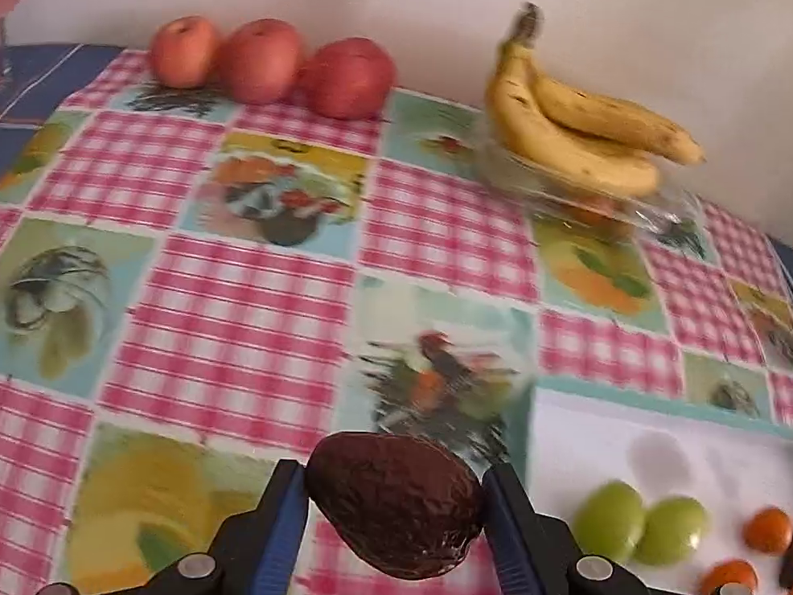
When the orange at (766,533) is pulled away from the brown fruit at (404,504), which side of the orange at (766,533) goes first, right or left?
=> right
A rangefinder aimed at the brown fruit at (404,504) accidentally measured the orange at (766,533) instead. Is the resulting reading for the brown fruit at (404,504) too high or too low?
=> too high
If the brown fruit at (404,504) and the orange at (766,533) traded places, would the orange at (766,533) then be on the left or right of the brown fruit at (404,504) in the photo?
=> left
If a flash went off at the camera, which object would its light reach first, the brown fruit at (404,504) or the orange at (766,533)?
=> the brown fruit
